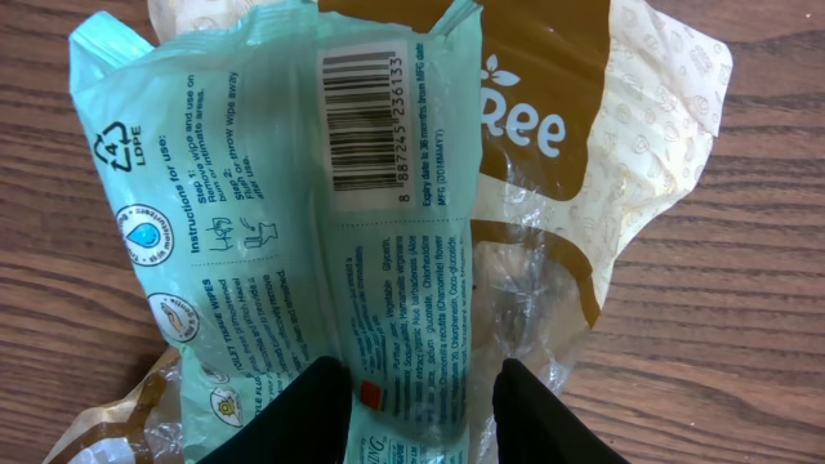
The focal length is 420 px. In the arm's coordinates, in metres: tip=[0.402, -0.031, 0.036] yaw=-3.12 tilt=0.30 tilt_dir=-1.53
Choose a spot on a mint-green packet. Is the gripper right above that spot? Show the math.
Mint-green packet: pixel (281, 129)
Where the gripper would land: (409, 381)
Offset right in the picture ≈ -0.024 m
Offset up in the picture ≈ 0.056 m
Picture right, in the arm's axes = (cos(yaw), sin(yaw)) = (cos(-3.12), sin(-3.12)) = (-1.000, -0.022)
Picture up, in the arm's axes = (-sin(yaw), cos(yaw)) = (0.022, -1.000)
Move = offset right * picture right + offset up * picture up = -0.024 * (-1.000, -0.022) + 0.056 * (0.022, -1.000) = (0.025, -0.055) m
New position = tip + move = (0.402, -0.031) + (0.025, -0.055) = (0.427, -0.086) m
Length of the move = sqrt(0.025^2 + (-0.055)^2) = 0.060 m
Lined up (within 0.02 m)? 0.060 >= 0.02, so no
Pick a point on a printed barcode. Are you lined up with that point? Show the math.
Printed barcode: pixel (377, 88)
Where the gripper would land: (409, 381)
Offset right in the picture ≈ -0.006 m
Offset up in the picture ≈ 0.062 m
Picture right, in the arm's axes = (cos(yaw), sin(yaw)) = (cos(-3.12), sin(-3.12)) = (-1.000, -0.022)
Picture up, in the arm's axes = (-sin(yaw), cos(yaw)) = (0.022, -1.000)
Move = offset right * picture right + offset up * picture up = -0.006 * (-1.000, -0.022) + 0.062 * (0.022, -1.000) = (0.007, -0.062) m
New position = tip + move = (0.402, -0.031) + (0.007, -0.062) = (0.409, -0.093) m
Length of the move = sqrt(0.007^2 + (-0.062)^2) = 0.062 m
Lined up (within 0.02 m)? 0.062 >= 0.02, so no
